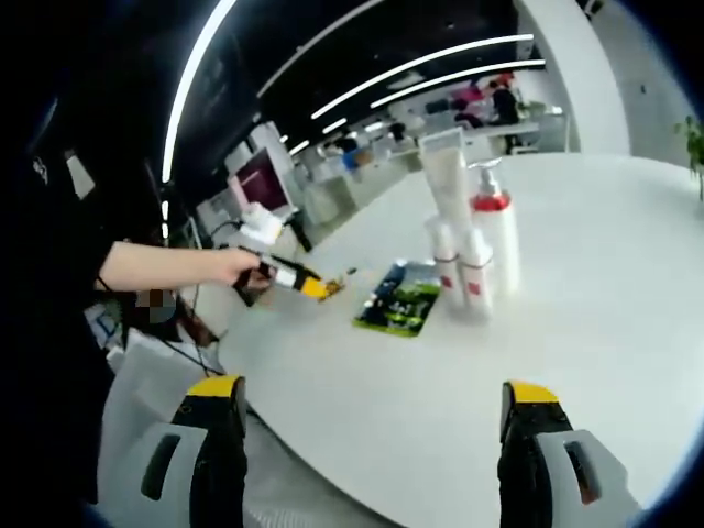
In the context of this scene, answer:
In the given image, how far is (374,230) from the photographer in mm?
627

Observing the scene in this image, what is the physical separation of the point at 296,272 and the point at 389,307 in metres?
0.17

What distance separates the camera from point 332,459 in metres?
0.18

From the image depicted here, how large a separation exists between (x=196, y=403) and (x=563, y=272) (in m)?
0.38

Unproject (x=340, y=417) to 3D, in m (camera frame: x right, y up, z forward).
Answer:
(-0.027, -0.154, 0.218)

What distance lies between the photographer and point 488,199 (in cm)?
20.2

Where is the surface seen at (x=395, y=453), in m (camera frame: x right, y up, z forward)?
(0.027, -0.160, 0.163)

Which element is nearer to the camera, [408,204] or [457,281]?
[457,281]

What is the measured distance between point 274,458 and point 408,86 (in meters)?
4.45

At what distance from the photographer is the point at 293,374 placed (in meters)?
0.30

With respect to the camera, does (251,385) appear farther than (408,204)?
No

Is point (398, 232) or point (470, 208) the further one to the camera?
point (398, 232)

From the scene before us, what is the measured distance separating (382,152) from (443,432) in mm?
3092

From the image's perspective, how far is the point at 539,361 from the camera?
0.556ft

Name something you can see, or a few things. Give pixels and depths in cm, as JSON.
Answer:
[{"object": "bottles", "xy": [468, 237], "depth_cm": 20.0}]

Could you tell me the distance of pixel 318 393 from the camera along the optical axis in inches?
10.14

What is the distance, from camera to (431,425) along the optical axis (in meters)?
0.17

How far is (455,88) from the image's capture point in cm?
263.4
